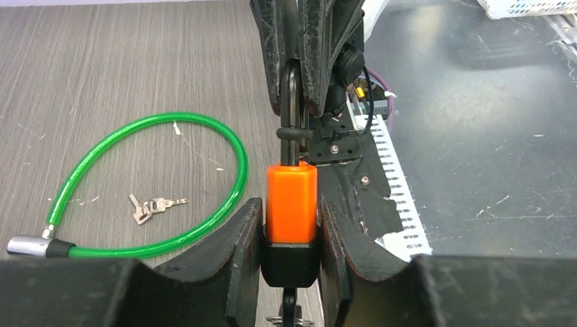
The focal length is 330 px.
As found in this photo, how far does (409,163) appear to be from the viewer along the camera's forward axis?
42.1 cm

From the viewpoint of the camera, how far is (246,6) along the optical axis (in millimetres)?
587

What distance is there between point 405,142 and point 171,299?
0.432 m

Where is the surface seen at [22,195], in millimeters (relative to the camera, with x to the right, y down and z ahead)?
(-304, 37, 380)

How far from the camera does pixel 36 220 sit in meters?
0.365

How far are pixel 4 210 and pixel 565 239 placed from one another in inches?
25.18

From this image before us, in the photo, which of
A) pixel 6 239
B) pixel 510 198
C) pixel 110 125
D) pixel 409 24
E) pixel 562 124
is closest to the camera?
pixel 6 239

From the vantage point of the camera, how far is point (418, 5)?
23.91 inches

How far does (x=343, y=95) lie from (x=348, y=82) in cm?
6.3

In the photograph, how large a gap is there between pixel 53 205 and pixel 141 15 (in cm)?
35.8

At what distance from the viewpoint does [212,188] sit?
15.53 inches

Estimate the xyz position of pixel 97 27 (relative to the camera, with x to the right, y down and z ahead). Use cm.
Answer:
(-31.1, -22.2, 54.1)

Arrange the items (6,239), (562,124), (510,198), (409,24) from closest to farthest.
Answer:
(6,239) < (510,198) < (562,124) < (409,24)

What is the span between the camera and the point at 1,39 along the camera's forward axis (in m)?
0.516

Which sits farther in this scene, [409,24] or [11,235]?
[409,24]

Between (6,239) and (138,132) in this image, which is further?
(138,132)

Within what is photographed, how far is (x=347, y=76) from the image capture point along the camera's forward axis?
0.354 meters

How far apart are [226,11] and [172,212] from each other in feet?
1.245

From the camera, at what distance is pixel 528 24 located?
23.32 inches

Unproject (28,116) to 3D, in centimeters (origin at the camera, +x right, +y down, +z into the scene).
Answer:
(-34.3, -6.3, 44.0)

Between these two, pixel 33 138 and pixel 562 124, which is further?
pixel 562 124

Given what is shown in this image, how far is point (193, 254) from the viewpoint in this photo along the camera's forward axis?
8.3 cm

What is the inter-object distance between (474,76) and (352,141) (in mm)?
250
